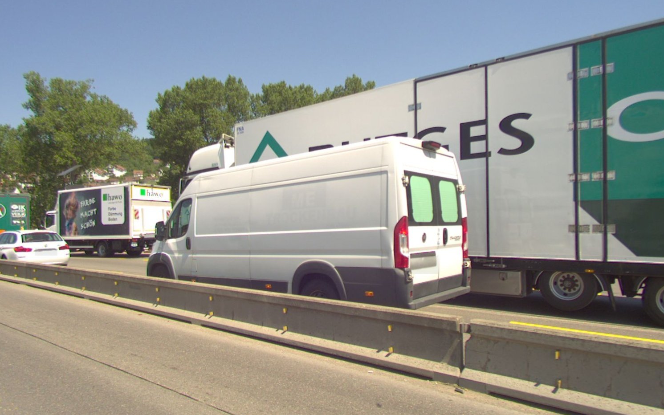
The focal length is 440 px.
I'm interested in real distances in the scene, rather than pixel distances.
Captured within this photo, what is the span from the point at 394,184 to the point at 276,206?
1964 mm

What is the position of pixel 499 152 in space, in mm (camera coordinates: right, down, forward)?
(2740, -873, 7476)

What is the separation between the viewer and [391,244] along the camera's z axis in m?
5.27

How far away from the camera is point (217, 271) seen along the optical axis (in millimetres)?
7290

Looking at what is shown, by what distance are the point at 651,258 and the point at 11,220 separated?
108 ft

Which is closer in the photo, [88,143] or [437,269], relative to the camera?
[437,269]

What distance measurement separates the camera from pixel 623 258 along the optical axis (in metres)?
6.47

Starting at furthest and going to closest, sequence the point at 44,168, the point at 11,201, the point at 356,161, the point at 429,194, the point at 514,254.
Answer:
the point at 44,168 → the point at 11,201 → the point at 514,254 → the point at 356,161 → the point at 429,194

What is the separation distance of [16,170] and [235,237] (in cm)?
7103

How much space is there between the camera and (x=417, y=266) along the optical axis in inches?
200

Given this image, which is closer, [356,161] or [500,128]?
[356,161]

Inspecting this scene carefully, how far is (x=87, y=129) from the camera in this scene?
2331 inches

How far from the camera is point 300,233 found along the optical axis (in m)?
6.14

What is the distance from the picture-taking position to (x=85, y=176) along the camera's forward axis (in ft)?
217

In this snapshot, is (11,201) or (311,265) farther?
(11,201)

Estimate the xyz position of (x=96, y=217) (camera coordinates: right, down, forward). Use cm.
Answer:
(-1209, 52, 2216)

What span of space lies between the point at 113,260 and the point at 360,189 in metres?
20.2

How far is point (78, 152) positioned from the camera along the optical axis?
2310 inches

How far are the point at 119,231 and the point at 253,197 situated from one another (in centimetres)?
1730

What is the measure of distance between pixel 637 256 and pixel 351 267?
4.03 m

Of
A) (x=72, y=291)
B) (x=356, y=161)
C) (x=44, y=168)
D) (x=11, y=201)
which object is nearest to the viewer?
(x=356, y=161)

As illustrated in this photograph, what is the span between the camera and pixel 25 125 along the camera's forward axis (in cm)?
5718

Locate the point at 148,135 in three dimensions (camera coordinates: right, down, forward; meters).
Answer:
(-30.48, -11.74, 72.76)
